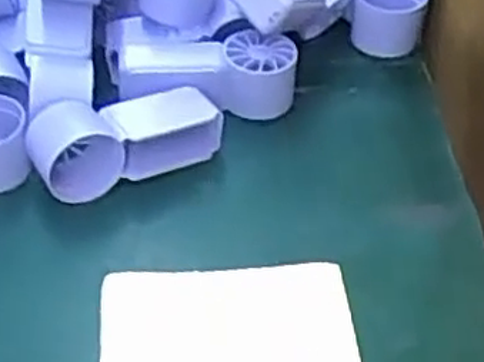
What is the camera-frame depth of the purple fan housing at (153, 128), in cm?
44.5
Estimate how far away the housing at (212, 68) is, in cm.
47.2
